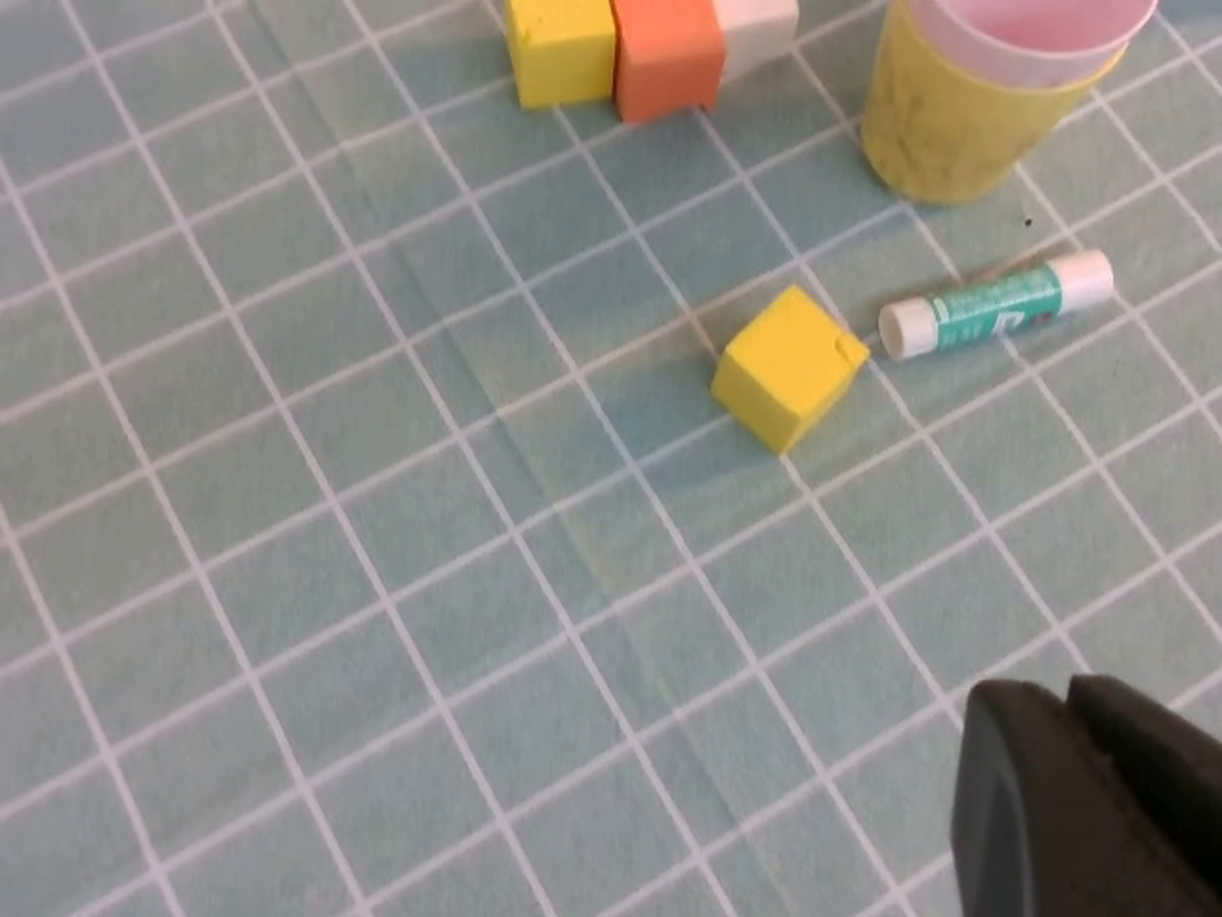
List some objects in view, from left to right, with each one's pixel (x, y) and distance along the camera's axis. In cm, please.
- yellow cube: [560, 50], 41.6 cm
- orange block: [671, 54], 41.3 cm
- yellow cube: [779, 375], 37.7 cm
- yellow cup: [936, 132], 39.3 cm
- white and green tube: [951, 319], 40.8 cm
- pink cup: [1020, 44], 42.2 cm

